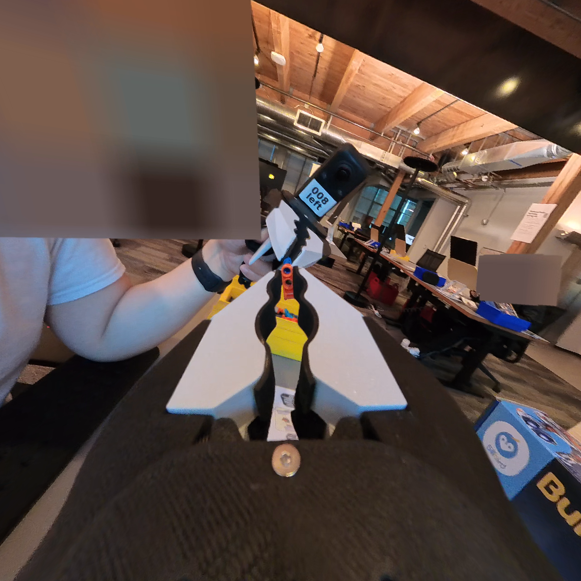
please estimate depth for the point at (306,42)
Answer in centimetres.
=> 420.8cm
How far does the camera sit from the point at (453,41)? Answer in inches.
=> 82.9in
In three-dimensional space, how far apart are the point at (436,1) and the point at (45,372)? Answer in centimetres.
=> 344.9cm
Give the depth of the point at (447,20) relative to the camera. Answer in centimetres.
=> 206.9cm
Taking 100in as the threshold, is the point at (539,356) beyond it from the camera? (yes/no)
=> Yes
